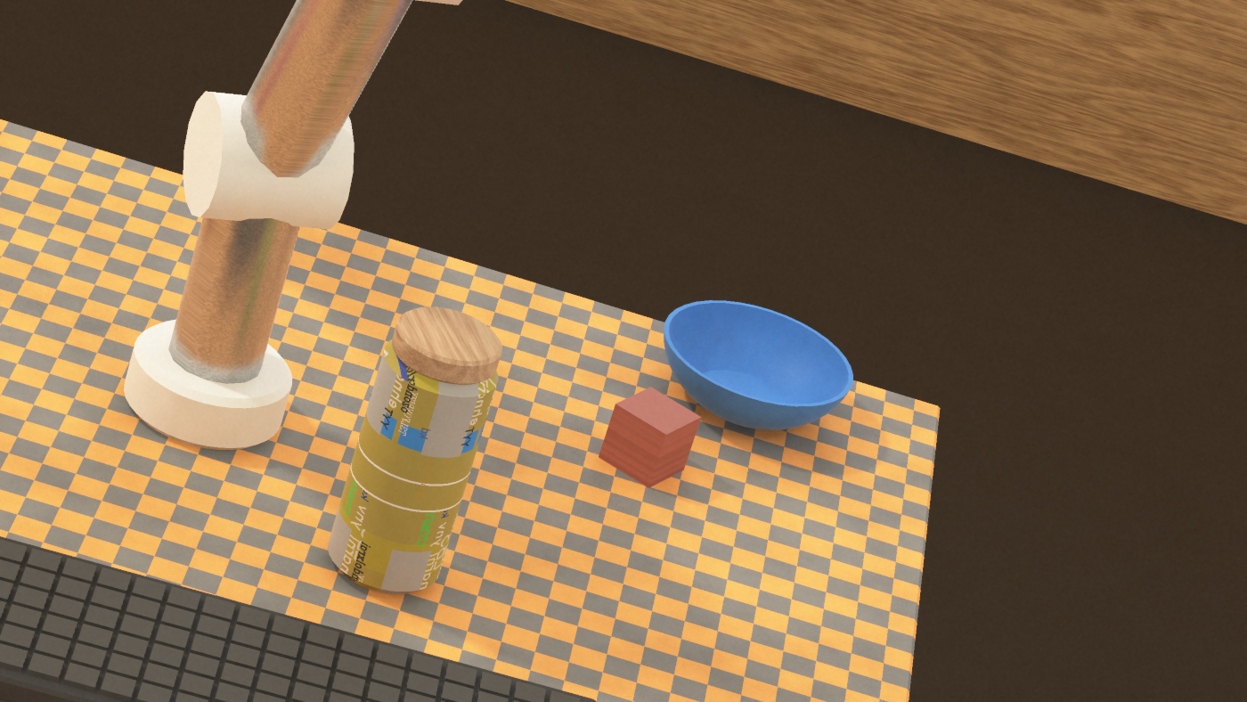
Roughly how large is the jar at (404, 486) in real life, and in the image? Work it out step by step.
Physical size ≈ 16.1 cm
Opposite edges: (373, 590), (457, 311)
Apparent size = √((457 - 373)² + (590 - 311)²) = 291 px
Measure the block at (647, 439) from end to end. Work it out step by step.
Physical size ≈ 5.3 cm
Opposite edges: (627, 474), (672, 399)
Apparent size = √((672 - 627)² + (474 - 399)²) = 87 px
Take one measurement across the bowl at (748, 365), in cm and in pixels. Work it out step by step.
Physical size ≈ 11.7 cm
Opposite edges: (663, 337), (843, 397)
Apparent size = √((843 - 663)² + (397 - 337)²) = 190 px
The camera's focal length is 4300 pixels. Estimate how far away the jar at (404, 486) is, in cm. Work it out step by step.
Depth = focal length · physical size / apparent size = 4300 · 16.1 / 291 = 237.9 cm
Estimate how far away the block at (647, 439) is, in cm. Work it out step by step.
Depth = focal length · physical size / apparent size = 4300 · 5.3 / 87 = 262.0 cm
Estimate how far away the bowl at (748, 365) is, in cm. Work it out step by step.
Depth = focal length · physical size / apparent size = 4300 · 11.7 / 190 = 264.8 cm
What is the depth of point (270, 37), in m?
5.033
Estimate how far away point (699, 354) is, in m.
2.677
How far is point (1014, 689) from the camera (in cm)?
422.9
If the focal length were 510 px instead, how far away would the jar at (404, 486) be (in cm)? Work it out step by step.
Depth = focal length · physical size / apparent size = 510 · 16.1 / 291 = 28.2 cm
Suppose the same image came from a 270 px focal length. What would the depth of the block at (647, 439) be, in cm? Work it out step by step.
Depth = focal length · physical size / apparent size = 270 · 5.3 / 87 = 16.4 cm
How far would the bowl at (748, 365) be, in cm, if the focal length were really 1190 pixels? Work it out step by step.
Depth = focal length · physical size / apparent size = 1190 · 11.7 / 190 = 73.3 cm
